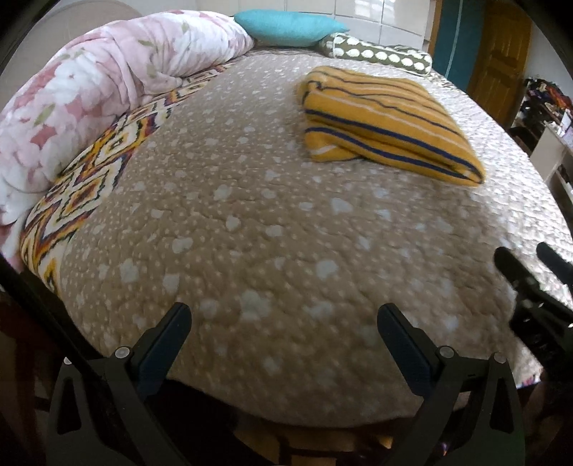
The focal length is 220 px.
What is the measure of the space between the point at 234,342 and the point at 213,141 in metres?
0.209

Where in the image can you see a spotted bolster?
[379,53]

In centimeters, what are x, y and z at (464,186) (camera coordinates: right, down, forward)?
(20.7, -6.2, 18.6)

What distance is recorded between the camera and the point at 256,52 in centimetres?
66.1

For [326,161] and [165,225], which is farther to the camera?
[326,161]

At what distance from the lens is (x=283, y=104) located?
282 mm

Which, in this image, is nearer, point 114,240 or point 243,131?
point 114,240

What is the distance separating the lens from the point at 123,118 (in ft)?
1.083

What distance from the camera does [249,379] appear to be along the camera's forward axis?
10.4cm

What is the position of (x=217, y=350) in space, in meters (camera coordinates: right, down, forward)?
(-0.039, 0.063, 0.110)

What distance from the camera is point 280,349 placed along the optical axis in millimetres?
110

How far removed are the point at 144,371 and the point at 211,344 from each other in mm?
58

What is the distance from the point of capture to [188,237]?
0.467ft

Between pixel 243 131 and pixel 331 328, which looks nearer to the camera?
pixel 331 328

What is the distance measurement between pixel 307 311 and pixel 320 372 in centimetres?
3.7

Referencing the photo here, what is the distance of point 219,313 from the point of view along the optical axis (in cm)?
11.8

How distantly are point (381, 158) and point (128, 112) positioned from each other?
0.537 metres

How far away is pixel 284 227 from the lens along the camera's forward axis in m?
0.150
